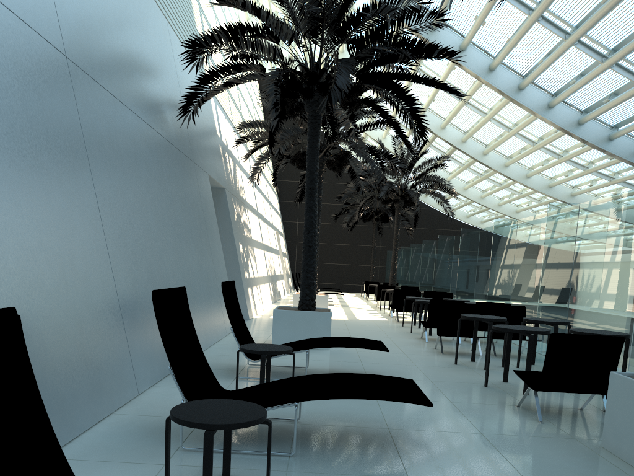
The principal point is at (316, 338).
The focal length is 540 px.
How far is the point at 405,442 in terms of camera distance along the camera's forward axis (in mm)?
4397

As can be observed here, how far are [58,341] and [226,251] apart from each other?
961 cm

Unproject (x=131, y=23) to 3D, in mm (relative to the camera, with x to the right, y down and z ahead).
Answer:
(-2552, -4327, 7430)

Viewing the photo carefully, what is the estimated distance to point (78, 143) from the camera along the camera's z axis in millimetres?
5004

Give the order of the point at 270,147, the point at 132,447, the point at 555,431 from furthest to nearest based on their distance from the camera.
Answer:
the point at 270,147
the point at 555,431
the point at 132,447

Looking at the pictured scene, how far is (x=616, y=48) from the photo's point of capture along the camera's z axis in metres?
11.7

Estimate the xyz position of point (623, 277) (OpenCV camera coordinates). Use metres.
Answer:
(4.23, -0.84, 7.45)

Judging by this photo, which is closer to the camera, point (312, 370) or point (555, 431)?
point (555, 431)

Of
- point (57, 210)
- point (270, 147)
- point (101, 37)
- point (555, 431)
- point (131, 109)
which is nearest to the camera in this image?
point (57, 210)

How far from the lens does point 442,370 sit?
784 cm

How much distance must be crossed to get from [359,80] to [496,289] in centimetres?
537

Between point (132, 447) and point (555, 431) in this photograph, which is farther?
point (555, 431)

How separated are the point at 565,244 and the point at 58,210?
7718 mm

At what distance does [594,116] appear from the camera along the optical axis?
1407cm

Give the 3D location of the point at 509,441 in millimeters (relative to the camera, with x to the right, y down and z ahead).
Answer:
(1631, 871, 4566)

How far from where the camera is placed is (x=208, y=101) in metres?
12.9

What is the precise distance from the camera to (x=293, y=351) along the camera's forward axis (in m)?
6.44

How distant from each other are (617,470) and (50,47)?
5826mm

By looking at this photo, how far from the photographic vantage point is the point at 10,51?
4054 mm

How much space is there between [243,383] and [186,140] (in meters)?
5.55

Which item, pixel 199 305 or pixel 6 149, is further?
pixel 199 305

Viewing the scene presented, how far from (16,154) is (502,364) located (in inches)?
276

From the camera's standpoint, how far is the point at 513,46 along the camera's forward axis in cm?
1313
